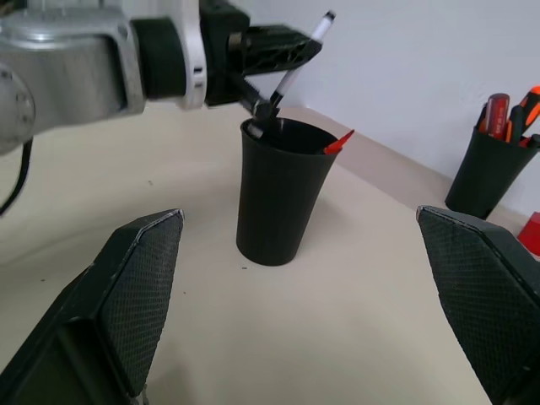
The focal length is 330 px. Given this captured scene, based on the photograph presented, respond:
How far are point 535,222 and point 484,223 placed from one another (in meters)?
0.43

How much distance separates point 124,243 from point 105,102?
14.7 cm

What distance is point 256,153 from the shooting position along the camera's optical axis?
0.754 feet

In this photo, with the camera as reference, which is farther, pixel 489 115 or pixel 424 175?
pixel 424 175

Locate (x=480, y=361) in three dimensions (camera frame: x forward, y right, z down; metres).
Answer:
(0.072, 0.047, 0.035)

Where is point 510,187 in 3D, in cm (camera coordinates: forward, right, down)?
(49.9, 37.2, -2.2)

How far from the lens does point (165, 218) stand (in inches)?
3.56

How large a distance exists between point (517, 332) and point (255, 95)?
193 millimetres

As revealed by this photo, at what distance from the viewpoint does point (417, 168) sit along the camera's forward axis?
577 mm

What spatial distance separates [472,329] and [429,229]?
3.0 centimetres

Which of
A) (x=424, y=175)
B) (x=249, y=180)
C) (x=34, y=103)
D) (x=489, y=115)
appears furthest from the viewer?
(x=424, y=175)

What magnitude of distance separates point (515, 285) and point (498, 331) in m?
0.01

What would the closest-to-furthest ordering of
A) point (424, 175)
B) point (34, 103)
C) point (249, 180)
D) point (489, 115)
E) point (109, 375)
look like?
1. point (109, 375)
2. point (34, 103)
3. point (249, 180)
4. point (489, 115)
5. point (424, 175)

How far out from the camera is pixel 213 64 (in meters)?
0.21

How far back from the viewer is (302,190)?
0.26 meters

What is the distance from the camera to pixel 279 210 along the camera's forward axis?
268mm

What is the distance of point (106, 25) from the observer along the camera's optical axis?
0.17 m

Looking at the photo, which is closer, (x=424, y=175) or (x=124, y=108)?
(x=124, y=108)

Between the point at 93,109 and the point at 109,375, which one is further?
the point at 93,109

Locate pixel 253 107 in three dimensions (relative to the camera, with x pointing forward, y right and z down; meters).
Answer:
(0.224, -0.008, -0.064)

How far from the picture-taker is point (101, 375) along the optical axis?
61 mm

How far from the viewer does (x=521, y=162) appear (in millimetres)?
405

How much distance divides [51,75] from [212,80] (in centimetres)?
8.9
